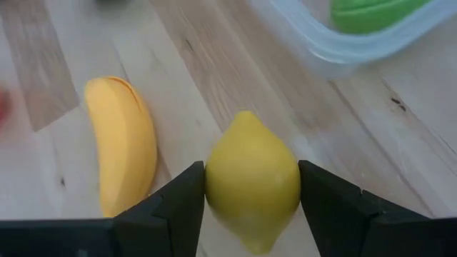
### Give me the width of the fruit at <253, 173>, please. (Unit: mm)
It's about 42 millimetres across.

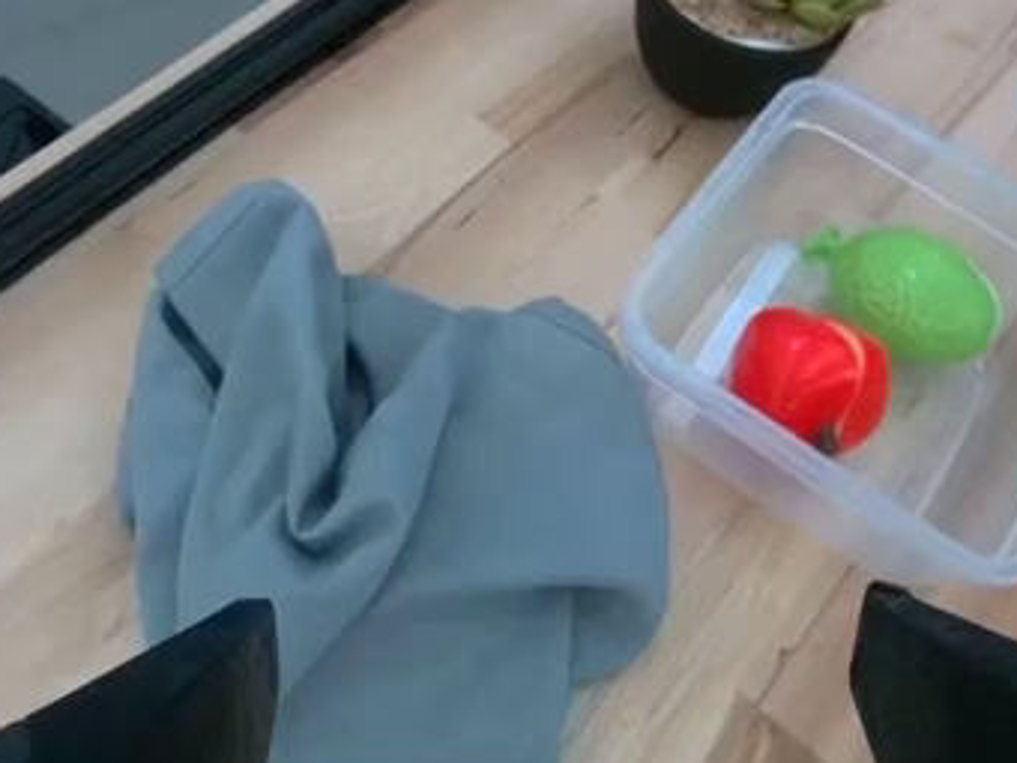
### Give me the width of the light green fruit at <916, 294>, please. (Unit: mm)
It's about 64 millimetres across.

